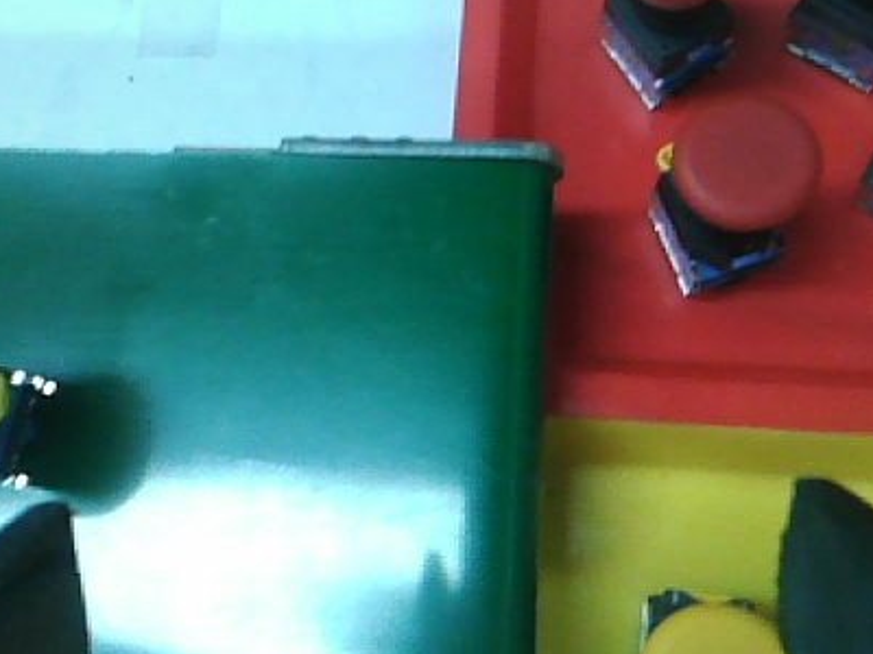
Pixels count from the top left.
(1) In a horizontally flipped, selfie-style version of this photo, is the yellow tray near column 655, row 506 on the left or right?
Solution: Left
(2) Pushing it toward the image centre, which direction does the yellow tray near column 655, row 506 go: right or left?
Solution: Left
